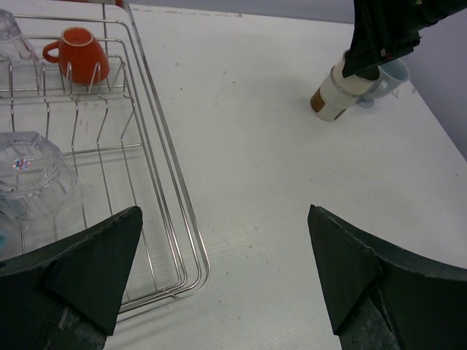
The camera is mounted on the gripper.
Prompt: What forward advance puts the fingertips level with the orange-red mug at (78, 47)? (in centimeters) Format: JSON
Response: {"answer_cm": 28.7}

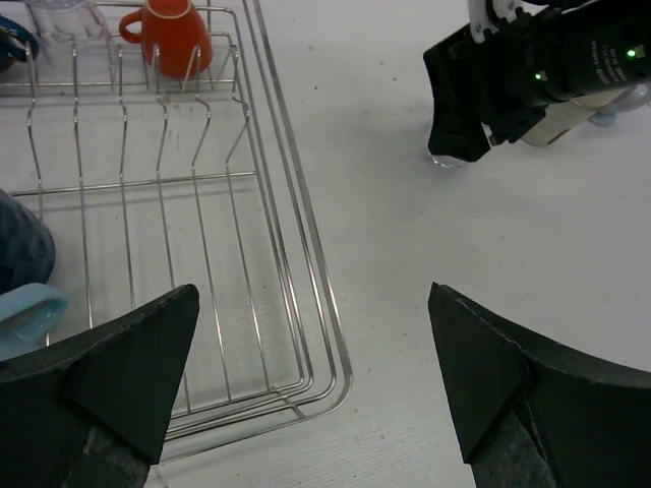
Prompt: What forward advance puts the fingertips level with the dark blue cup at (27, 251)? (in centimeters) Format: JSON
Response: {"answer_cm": 9.1}

